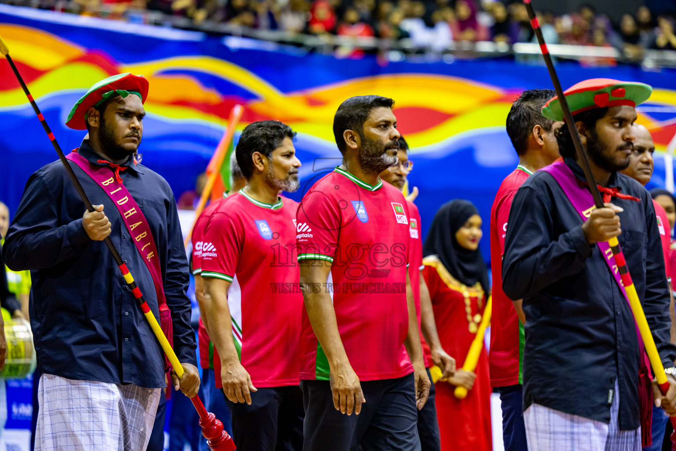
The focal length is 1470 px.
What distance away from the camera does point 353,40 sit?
797 inches

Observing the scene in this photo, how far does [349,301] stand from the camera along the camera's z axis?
6887mm

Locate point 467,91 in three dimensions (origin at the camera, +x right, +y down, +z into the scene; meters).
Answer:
(1.80, -1.86, 20.47)

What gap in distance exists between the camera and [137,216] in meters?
6.70

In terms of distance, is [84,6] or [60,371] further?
[84,6]

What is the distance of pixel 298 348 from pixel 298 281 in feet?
2.11

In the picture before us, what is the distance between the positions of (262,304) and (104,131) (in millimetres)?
1982

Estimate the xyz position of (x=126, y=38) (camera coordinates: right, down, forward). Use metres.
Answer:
(-2.58, -2.27, 17.94)

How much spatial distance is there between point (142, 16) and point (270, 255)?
34.0 feet

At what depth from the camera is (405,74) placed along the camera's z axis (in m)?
20.2

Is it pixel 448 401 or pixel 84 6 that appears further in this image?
pixel 84 6

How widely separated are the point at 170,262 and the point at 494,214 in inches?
66.8

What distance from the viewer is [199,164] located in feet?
60.5

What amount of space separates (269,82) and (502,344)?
40.6 ft

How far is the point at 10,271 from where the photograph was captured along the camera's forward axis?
13703mm

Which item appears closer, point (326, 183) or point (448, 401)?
point (326, 183)

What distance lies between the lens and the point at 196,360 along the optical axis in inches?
282

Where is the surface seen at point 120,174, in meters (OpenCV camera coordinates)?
(-1.01, -0.24, 6.86)

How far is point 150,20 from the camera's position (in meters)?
18.4

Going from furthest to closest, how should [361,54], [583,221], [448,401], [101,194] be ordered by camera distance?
1. [361,54]
2. [448,401]
3. [101,194]
4. [583,221]

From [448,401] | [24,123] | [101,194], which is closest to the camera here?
[101,194]

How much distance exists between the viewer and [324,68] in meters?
19.9

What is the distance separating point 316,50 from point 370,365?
44.8 ft
